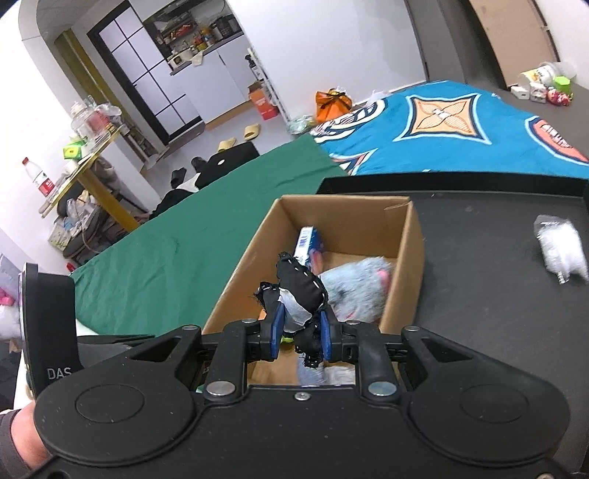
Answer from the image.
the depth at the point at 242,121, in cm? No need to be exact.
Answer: 217
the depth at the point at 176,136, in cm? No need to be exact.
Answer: 283
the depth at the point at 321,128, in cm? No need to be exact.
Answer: 58
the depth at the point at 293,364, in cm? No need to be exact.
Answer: 26
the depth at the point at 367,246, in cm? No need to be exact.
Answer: 30
